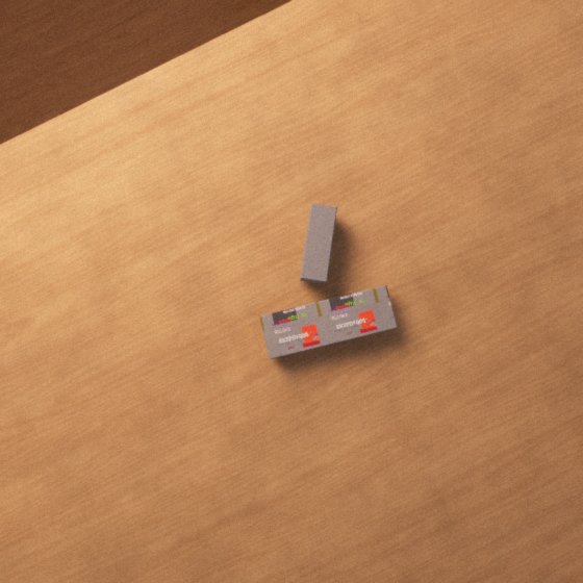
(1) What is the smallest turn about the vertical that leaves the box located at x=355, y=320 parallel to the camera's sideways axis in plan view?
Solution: 14 degrees.
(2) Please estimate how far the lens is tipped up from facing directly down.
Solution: 2 degrees.
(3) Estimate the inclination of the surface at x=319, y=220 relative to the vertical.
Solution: 90 degrees.
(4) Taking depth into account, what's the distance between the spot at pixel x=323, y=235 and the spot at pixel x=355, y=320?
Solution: 0.084 metres.
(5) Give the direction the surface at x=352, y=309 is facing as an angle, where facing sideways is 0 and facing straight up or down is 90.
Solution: 90 degrees.
